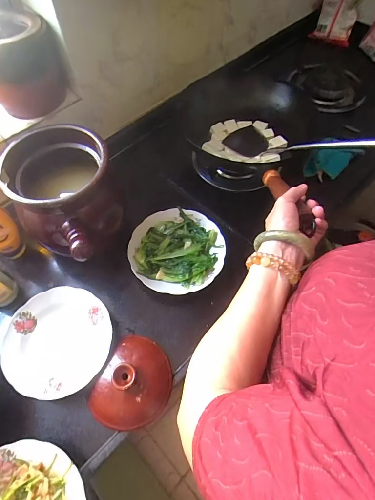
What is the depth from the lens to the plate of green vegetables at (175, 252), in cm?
62.6
